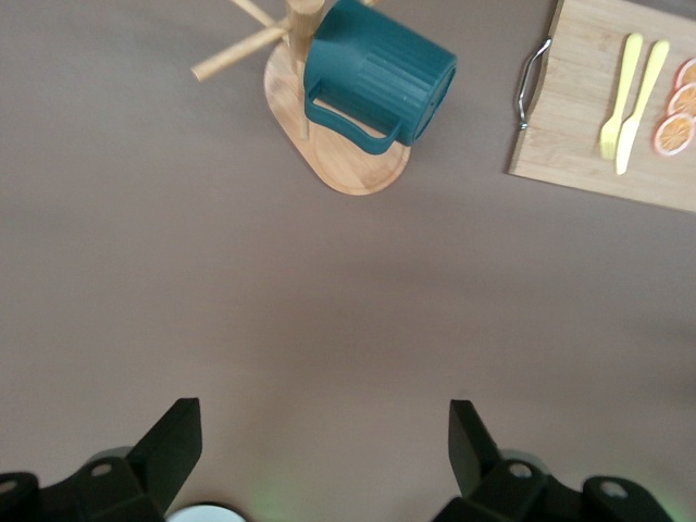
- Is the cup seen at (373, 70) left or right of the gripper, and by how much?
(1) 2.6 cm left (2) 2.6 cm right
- (2)
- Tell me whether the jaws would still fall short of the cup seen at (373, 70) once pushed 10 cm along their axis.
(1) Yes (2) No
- (1)
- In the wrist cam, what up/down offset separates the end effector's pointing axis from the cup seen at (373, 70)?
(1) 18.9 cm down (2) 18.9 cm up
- (2)
